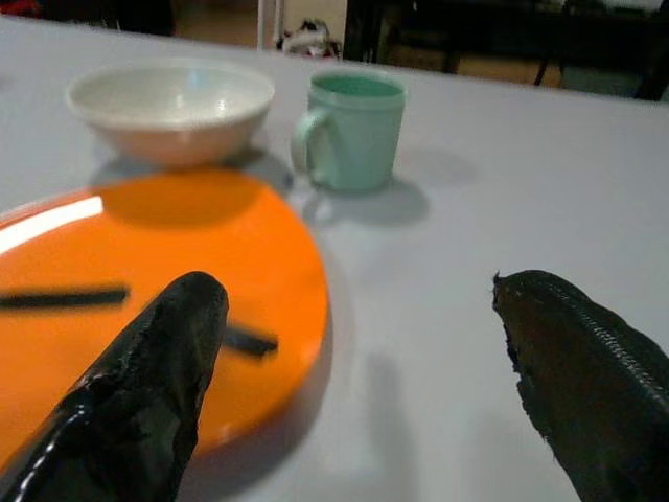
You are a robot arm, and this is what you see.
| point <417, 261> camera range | 28.5 centimeters |
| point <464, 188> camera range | 36.9 centimeters |
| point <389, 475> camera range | 17.6 centimeters |
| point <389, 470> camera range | 17.8 centimeters |
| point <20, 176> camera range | 33.4 centimeters |
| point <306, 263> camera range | 25.7 centimeters |
